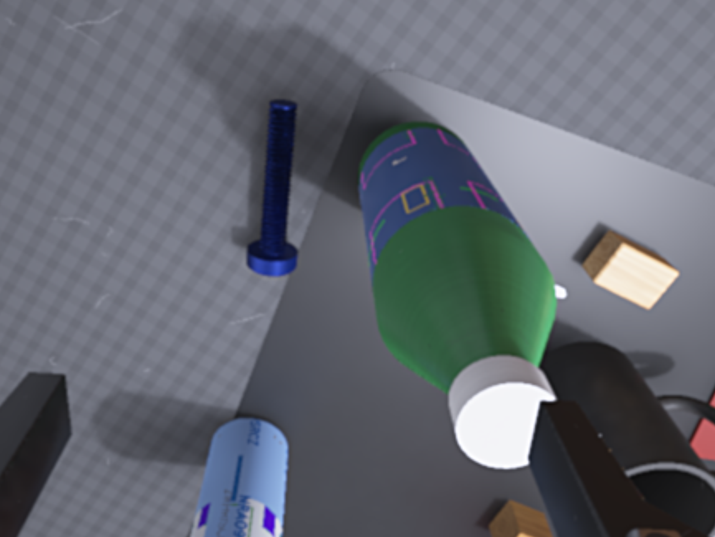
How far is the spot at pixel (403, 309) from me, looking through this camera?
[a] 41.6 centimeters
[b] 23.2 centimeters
[b]
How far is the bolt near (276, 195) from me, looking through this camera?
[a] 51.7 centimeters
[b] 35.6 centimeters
[b]
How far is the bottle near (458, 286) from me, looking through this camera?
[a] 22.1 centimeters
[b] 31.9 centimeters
[a]
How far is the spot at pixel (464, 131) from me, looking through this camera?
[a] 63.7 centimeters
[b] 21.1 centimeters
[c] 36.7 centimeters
[c]
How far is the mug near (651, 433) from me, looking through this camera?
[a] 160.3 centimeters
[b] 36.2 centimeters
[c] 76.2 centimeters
[b]
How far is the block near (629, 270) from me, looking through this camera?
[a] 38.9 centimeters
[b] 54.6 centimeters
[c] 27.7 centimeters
[a]
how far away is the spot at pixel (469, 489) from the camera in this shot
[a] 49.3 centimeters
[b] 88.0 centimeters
[a]
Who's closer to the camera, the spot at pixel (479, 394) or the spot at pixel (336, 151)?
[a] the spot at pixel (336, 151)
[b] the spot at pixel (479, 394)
[b]
